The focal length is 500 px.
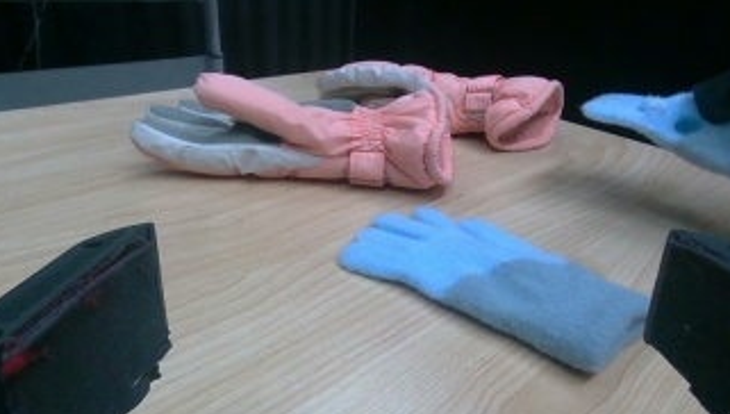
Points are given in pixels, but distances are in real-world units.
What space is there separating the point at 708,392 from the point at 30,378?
9.5cm

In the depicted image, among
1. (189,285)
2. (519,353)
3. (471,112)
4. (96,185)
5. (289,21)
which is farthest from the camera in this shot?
(289,21)

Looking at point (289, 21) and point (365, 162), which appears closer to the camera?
point (365, 162)

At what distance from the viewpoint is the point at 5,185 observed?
0.297 m

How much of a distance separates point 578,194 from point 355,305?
0.197 m

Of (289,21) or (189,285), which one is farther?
(289,21)

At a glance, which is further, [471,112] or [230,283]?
[471,112]

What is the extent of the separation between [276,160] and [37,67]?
5.339ft

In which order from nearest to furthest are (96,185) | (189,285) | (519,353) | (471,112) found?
(519,353)
(189,285)
(96,185)
(471,112)

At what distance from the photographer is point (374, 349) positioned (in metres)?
0.189

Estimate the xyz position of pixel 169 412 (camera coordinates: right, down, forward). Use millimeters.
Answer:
(-63, 67, 156)

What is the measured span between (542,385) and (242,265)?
0.463ft

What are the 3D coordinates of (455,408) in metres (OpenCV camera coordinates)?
(0.031, 0.068, 0.165)

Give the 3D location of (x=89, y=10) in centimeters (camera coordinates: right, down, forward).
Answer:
(-88.5, -63.2, 159.4)

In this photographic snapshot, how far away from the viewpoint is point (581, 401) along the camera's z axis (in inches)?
6.73

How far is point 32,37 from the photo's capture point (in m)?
1.533

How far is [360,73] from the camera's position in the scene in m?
0.425

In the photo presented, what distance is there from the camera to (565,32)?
85.9 centimetres

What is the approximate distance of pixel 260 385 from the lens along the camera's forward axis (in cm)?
16.9

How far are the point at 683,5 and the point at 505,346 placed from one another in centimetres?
69.0

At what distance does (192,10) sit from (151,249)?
1899mm

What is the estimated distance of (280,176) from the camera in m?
0.321

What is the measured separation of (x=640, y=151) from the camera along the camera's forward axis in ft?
1.385
